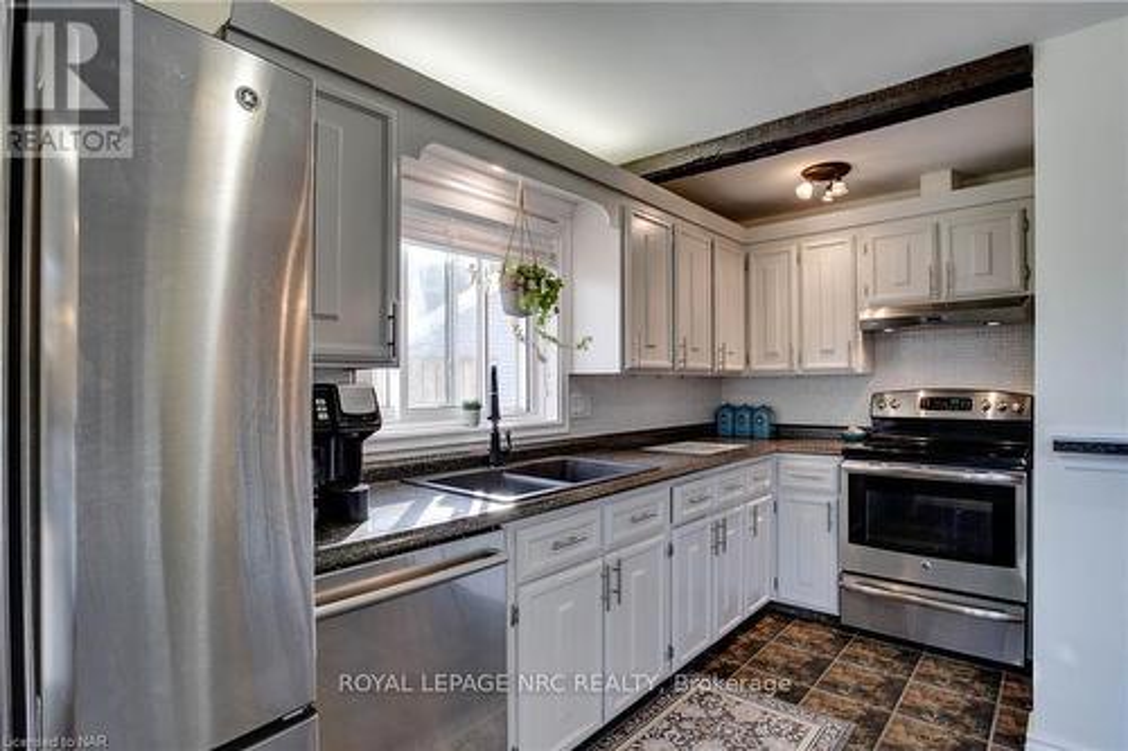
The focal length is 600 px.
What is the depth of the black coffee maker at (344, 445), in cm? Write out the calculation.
Edges: (347, 383), (347, 524)
True size ~ 36.6 cm
Size in the image = 524 - 383 = 141 px
Depth = focal length * true size / size in the image = 600 * 36.6 / 141 = 155.7 cm
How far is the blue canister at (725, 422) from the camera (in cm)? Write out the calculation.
Edges: (725, 402), (725, 437)
True size ~ 24.0 cm
Size in the image = 437 - 402 = 35 px
Depth = focal length * true size / size in the image = 600 * 24.0 / 35 = 411.4 cm
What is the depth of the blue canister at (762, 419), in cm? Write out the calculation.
Edges: (763, 404), (763, 440)
True size ~ 23.3 cm
Size in the image = 440 - 404 = 36 px
Depth = focal length * true size / size in the image = 600 * 23.3 / 36 = 388.3 cm
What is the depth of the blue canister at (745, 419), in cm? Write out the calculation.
Edges: (745, 404), (743, 438)
True size ~ 23.0 cm
Size in the image = sqrt((745 - 743)**2 + (438 - 404)**2) = 34 px
Depth = focal length * true size / size in the image = 600 * 23.0 / 34 = 405.9 cm
